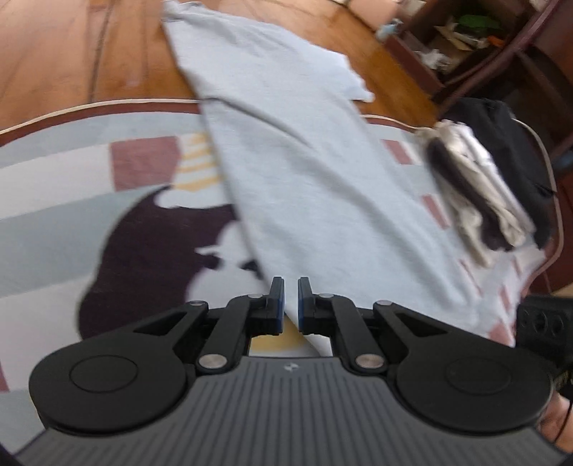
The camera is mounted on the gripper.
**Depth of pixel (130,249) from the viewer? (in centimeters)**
Looks like 17.9 centimeters.

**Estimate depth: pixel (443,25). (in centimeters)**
Approximately 80.8 centimeters.

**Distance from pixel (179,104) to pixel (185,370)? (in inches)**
11.2 inches or so.

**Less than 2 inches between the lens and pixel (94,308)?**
No

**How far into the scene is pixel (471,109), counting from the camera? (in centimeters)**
Maybe 37.9 centimeters.

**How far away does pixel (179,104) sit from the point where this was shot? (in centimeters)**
Approximately 26.1 centimeters.

